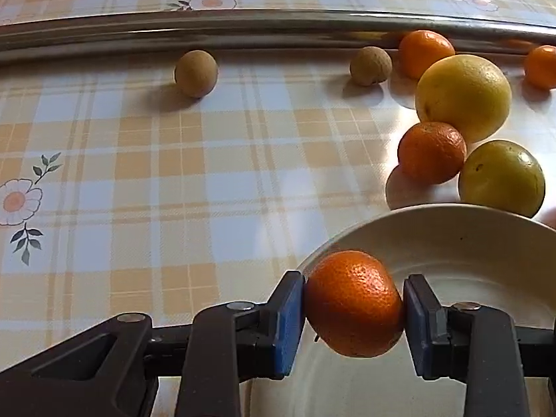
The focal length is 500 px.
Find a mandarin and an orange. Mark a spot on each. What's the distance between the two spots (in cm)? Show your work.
Mandarin: at (431, 153), depth ≈ 26.5 cm
Orange: at (355, 303), depth ≈ 13.5 cm
Gap in the image plane ≈ 6.2 cm
Depth gap = 26.5 − 13.5 = 13.0 cm
Total distance = √(gap in the image plane² + depth gap²) = √(6.2² + 13.0²) = 14.4 cm
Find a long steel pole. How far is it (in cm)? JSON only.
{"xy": [228, 33], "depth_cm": 31.9}
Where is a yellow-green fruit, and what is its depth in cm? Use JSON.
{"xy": [502, 179], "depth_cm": 24.5}
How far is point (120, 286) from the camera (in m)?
0.200
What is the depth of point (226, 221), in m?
0.238
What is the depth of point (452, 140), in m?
0.267
